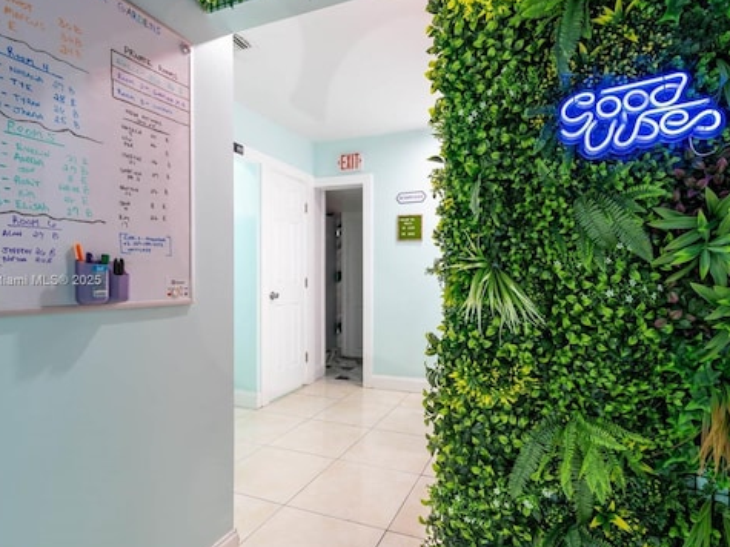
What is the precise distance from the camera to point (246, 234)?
12.3 ft

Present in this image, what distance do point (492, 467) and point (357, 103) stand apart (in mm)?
3116

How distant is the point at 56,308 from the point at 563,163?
150 centimetres

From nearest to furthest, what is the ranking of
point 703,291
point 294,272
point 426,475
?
point 703,291
point 426,475
point 294,272

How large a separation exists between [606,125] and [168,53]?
153 cm

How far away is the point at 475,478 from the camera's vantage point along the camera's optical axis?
1.14m

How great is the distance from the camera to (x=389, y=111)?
355 cm

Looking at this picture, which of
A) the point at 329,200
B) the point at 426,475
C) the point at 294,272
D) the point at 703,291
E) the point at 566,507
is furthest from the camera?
the point at 329,200

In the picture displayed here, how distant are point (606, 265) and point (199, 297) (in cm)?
148

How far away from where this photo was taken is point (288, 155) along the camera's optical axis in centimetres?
403

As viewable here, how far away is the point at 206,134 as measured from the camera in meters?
1.67

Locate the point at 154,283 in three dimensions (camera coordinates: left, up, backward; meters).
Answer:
(0.75, -0.04, -1.46)

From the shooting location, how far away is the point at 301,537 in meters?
1.89

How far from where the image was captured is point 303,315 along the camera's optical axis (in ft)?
14.1

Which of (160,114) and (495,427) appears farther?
(160,114)

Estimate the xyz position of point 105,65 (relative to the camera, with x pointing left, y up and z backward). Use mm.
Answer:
(809, 656, -1301)

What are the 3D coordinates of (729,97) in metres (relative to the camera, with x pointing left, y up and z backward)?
(-0.89, 0.43, -0.87)

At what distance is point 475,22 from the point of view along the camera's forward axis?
1.12 meters

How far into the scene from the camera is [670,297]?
0.93m

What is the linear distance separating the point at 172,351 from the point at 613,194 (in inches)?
62.4

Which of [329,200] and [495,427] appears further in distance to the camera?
[329,200]

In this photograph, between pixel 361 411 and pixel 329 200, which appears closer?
pixel 361 411

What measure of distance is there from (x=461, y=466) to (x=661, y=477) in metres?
0.54
